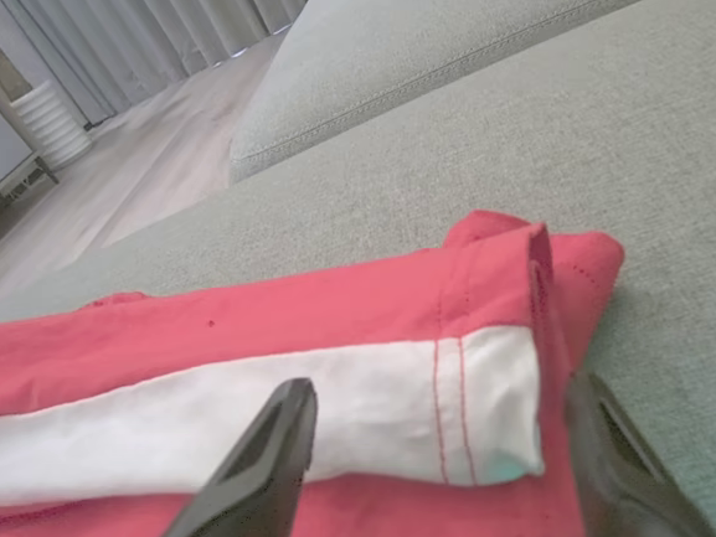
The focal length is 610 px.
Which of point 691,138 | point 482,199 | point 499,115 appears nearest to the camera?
point 691,138

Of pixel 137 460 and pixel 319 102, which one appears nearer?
pixel 137 460

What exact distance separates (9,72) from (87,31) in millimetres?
700

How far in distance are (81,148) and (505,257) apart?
377.6 cm

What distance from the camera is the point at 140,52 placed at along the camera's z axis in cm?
402.3

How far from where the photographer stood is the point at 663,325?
0.158 metres

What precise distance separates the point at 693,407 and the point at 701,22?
0.239m

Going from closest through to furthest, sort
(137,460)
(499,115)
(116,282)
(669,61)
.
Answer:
(137,460), (669,61), (499,115), (116,282)

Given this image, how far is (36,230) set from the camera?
2.613m

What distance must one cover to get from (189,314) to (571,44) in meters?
0.280

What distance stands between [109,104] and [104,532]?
4.456 meters

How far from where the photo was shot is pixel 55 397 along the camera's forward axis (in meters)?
0.184

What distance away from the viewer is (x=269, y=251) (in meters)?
0.301

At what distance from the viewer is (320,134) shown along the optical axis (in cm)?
65.4

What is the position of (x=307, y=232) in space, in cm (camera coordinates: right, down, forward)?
(-2.3, -1.6, 29.8)

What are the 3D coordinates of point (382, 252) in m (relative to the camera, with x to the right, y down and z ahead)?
(0.010, -0.006, 0.249)

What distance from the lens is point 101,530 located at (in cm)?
15.3

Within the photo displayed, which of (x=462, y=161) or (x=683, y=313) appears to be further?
(x=462, y=161)

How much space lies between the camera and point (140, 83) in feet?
13.516

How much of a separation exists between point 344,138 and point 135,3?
12.984 feet

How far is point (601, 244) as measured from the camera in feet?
0.527

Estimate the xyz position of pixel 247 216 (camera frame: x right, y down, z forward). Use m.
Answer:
(-0.061, -0.028, 0.359)

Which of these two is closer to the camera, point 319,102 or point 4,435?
point 4,435
